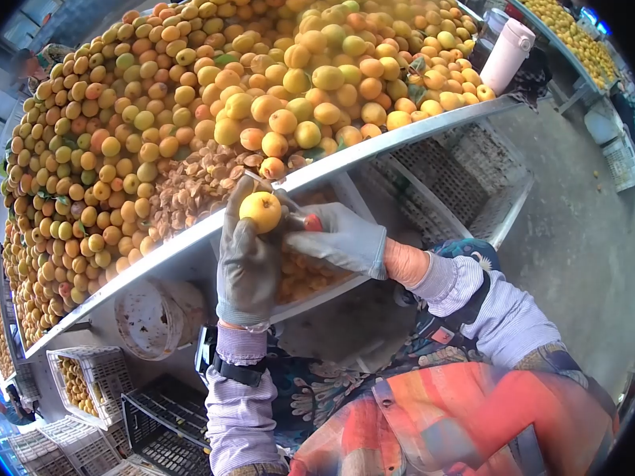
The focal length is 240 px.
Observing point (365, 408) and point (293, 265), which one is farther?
point (293, 265)

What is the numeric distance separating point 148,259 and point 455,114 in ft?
1.94

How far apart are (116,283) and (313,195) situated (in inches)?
23.31

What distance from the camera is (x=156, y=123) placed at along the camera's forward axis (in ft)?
1.20

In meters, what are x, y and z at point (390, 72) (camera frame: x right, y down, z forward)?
(0.129, -0.287, 0.337)

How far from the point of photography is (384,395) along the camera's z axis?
0.821ft

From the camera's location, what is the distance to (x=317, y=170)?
0.34 m

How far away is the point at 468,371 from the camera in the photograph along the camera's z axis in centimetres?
21.1

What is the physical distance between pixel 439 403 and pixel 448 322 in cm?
10.4

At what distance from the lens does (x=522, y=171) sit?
51.8cm

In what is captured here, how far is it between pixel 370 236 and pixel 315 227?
0.06 meters

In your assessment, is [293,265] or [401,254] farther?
[293,265]

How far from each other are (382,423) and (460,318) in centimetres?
16.0

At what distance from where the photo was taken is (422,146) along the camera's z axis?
31.54 inches

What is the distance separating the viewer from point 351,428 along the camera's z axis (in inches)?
7.94

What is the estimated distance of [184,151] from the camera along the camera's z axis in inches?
15.54

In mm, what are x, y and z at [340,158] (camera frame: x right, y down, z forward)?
(34, -115, 340)

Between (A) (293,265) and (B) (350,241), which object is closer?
(B) (350,241)

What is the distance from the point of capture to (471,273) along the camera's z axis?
0.791 feet

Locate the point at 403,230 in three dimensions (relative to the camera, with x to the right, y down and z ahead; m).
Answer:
(0.296, -0.026, 0.800)

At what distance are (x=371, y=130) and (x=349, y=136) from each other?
45mm
